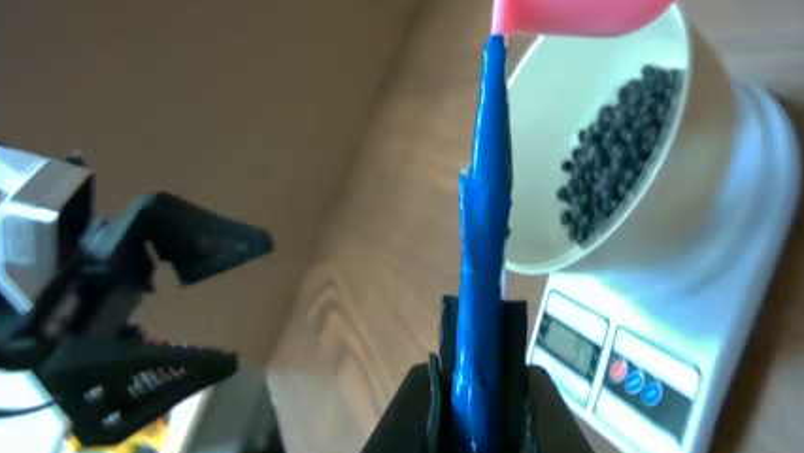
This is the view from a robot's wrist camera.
the round plain white bowl at (570, 76) offset from the jaw tips along pointing direction:
32 cm.
the white scale at (636, 340) sideways distance from gripper:
Right 8 cm.
left/right shift for the round plain white bowl at (570, 76):
Right 5 cm.
end effector to the white scale at (636, 340) axial:
20 cm.
